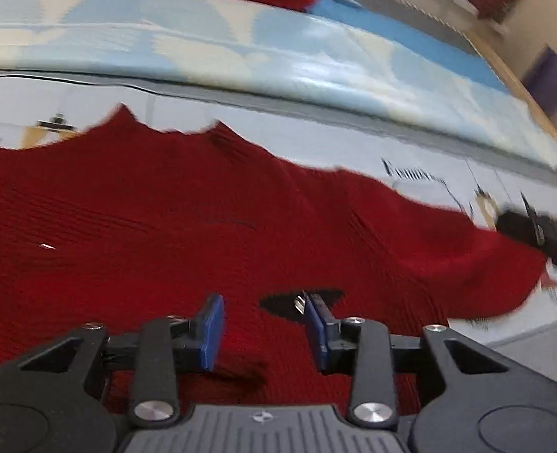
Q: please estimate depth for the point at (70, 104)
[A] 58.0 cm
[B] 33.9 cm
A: B
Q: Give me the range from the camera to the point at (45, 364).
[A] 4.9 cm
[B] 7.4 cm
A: B
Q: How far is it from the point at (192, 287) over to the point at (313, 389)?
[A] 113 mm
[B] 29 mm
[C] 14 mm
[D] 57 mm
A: A
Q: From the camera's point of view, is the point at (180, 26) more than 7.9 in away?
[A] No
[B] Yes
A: B
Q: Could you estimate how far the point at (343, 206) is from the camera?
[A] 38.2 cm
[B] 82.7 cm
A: A
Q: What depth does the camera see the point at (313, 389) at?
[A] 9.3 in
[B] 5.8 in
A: A
